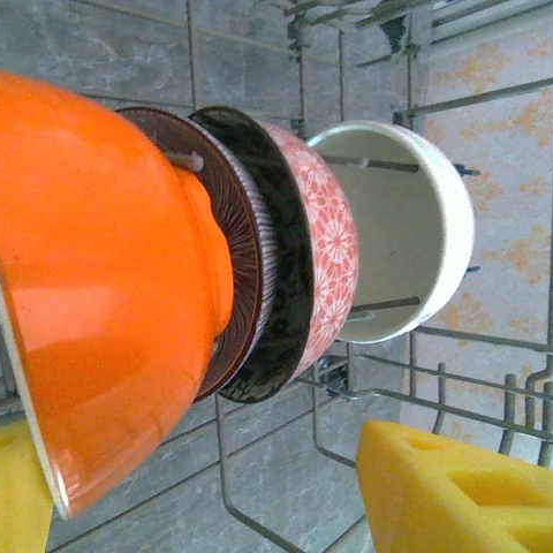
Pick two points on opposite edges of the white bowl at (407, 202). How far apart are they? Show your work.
Real size ≈ 10.4 cm
Edge pixels: (382, 123), (414, 327)
Size in pixels = √((414 - 382)² + (327 - 123)²) = 206 px
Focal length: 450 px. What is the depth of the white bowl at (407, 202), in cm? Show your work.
Depth = focal length × real size / size in pixels = 450 × 10.4 / 206 = 22.7 cm
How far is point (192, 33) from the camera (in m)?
0.268
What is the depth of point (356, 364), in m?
0.405
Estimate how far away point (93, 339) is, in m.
0.075
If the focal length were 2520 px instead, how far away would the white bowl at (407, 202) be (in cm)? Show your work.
Depth = focal length × real size / size in pixels = 2520 × 10.4 / 206 = 127.2 cm
